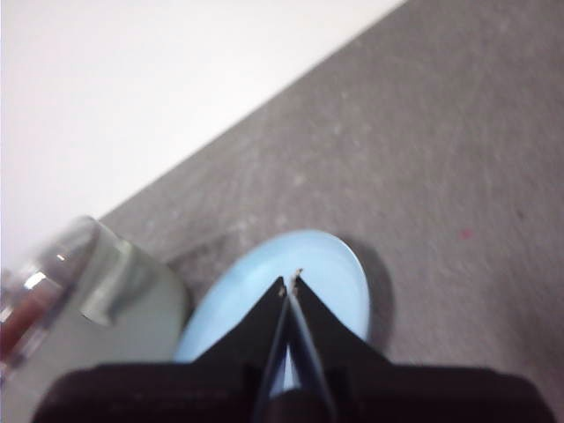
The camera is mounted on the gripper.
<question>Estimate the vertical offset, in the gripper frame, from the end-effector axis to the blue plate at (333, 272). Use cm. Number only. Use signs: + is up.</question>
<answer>-9.9</answer>
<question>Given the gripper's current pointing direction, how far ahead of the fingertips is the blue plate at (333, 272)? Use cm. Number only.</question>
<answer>17.9</answer>
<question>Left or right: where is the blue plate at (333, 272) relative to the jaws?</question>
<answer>right</answer>
